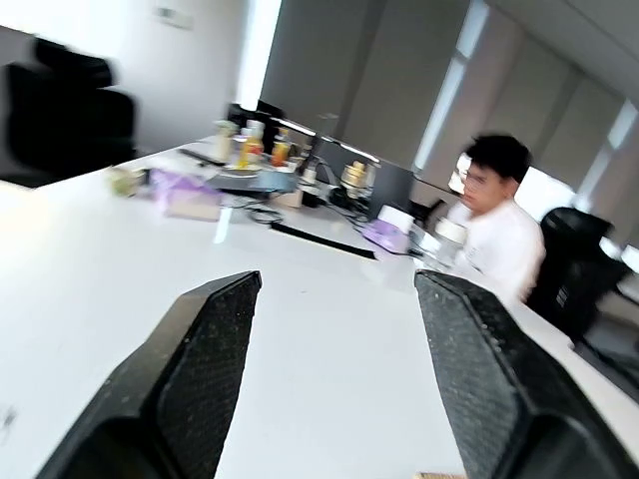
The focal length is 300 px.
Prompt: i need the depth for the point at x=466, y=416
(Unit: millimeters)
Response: Approx. 67mm.

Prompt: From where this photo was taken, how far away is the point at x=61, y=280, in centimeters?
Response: Approx. 30.2cm.

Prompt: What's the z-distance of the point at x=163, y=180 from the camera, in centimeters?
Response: Approx. 54.0cm.

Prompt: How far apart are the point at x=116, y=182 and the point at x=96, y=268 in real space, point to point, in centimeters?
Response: Approx. 25.3cm.

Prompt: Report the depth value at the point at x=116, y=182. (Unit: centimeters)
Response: Approx. 51.8cm.

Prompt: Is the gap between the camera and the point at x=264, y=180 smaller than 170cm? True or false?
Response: True.

